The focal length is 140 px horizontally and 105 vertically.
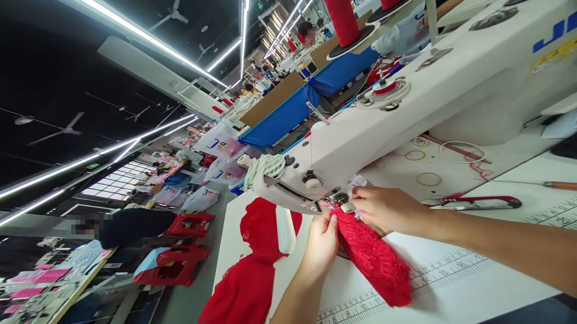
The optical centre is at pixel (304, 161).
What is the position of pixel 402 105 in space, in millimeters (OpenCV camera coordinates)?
(94, -71, 137)

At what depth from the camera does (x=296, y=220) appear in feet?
1.172

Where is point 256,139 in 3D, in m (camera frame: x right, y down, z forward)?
(-0.501, -0.302, 1.493)

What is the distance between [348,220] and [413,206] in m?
0.122

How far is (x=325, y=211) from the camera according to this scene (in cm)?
28.5

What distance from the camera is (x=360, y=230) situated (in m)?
0.247

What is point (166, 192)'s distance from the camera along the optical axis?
418.7 centimetres

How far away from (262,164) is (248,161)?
20 mm

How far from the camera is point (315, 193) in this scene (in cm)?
18.7

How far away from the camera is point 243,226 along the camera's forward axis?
1.228 ft

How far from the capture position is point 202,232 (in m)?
2.012

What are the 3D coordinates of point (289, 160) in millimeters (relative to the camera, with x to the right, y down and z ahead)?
(-19, -1, 179)

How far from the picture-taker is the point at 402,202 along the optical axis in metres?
0.210

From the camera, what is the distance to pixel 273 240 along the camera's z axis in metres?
0.327
